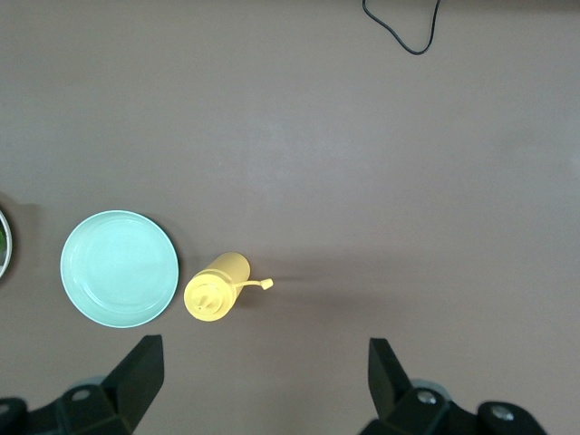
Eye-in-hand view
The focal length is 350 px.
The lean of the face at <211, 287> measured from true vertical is 74°.
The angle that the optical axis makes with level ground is 86°.
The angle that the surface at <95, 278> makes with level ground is 3°.
